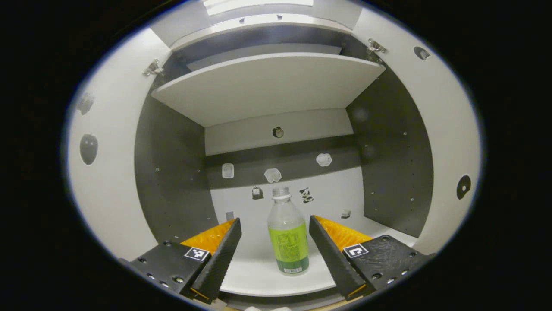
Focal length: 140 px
### which is deeper the spot at (233, 201) or the spot at (283, 230)
A. the spot at (233, 201)
B. the spot at (283, 230)
A. the spot at (233, 201)

### Kindly provide the distance between the spot at (195, 93) and the spot at (209, 157).
A. 6.7 centimeters
B. 15.2 centimeters
C. 23.0 centimeters
D. 10.1 centimeters
C. 23.0 centimeters

### Looking at this photo, what's the depth of the spot at (368, 75)?
A. 60.0 centimeters
B. 11.7 centimeters
C. 20.2 centimeters
D. 34.8 centimeters
C. 20.2 centimeters

### Need the camera-distance difference: the spot at (209, 157) minus the spot at (195, 93).
A. 17.3 centimeters
B. 33.9 centimeters
A. 17.3 centimeters

